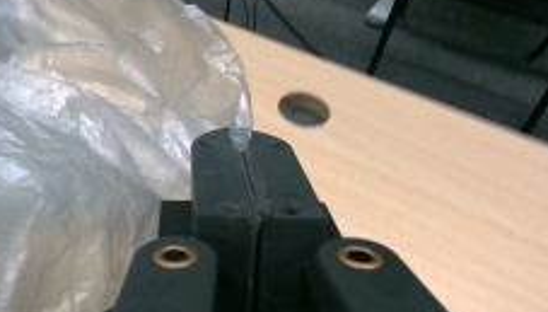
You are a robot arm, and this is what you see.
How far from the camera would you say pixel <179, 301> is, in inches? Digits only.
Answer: 2.5
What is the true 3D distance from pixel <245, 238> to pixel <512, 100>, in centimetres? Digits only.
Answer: 176.7
